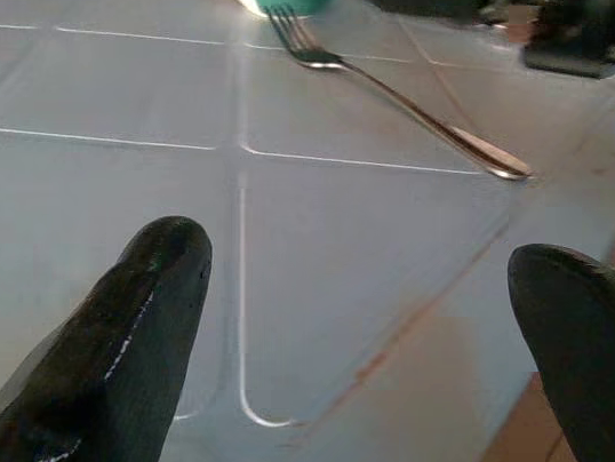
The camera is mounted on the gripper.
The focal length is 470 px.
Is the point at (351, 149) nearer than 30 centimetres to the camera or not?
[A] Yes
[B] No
[A]
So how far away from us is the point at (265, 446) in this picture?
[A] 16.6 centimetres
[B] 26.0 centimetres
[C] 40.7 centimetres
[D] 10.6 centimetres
[D]
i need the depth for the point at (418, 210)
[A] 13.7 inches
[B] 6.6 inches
[B]
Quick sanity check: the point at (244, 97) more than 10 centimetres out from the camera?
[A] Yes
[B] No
[A]
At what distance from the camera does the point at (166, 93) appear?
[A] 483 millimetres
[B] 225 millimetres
[B]
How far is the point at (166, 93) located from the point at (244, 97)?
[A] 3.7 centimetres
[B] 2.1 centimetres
[A]
